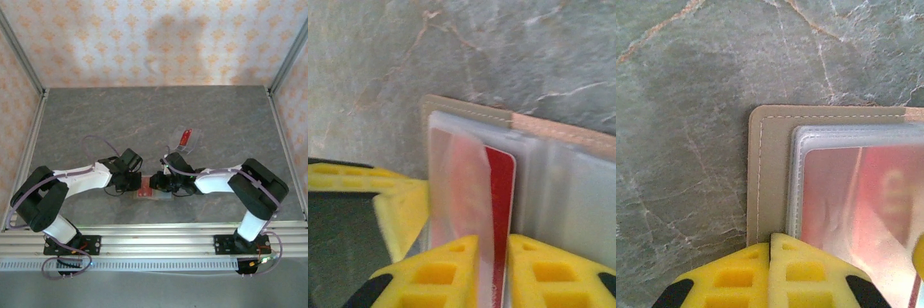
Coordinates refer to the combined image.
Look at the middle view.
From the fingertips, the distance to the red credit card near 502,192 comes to 2.0 cm.
